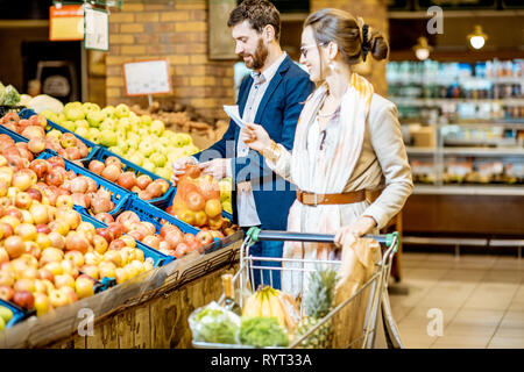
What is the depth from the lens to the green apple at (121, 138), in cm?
486.3
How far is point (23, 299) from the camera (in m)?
2.578
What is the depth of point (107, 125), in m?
4.898
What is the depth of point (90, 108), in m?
4.994
